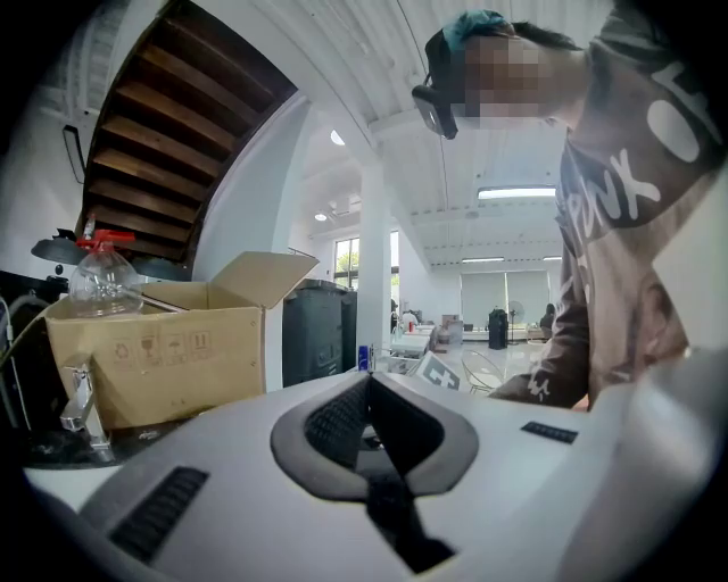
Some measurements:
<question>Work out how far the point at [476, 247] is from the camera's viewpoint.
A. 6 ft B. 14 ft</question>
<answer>B</answer>
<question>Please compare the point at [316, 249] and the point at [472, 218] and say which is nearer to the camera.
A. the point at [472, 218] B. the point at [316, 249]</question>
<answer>A</answer>
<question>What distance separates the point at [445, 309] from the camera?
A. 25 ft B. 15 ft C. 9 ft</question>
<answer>B</answer>
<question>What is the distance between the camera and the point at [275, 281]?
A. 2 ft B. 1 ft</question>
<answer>A</answer>
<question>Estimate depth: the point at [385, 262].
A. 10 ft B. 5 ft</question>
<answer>B</answer>
